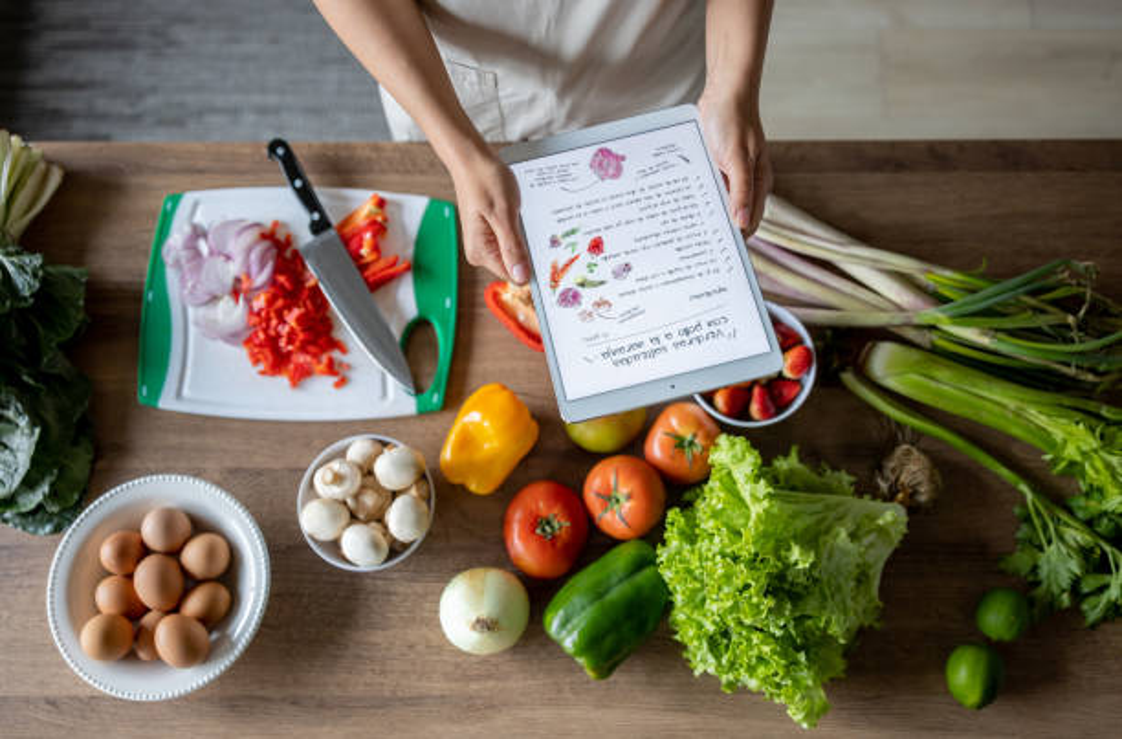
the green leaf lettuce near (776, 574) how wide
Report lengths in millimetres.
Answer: Just about 216 mm.
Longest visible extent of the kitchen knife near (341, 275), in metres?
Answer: Somewhere around 0.303 m.
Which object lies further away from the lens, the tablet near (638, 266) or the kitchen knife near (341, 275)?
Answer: Looks like the kitchen knife.
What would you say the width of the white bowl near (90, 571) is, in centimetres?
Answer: Something like 22.7 cm.
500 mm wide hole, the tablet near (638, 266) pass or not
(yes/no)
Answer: Yes
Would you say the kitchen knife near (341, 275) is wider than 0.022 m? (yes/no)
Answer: Yes
